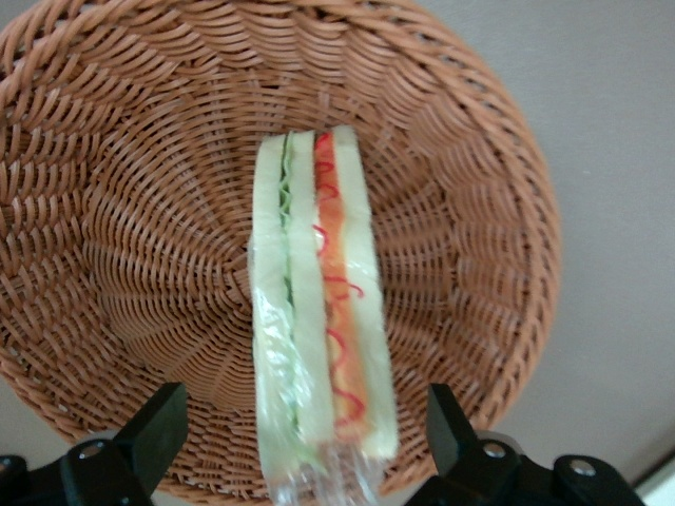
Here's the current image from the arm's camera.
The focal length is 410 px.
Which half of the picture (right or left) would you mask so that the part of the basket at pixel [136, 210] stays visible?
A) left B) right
B
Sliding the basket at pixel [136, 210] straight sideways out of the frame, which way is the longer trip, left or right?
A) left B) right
B
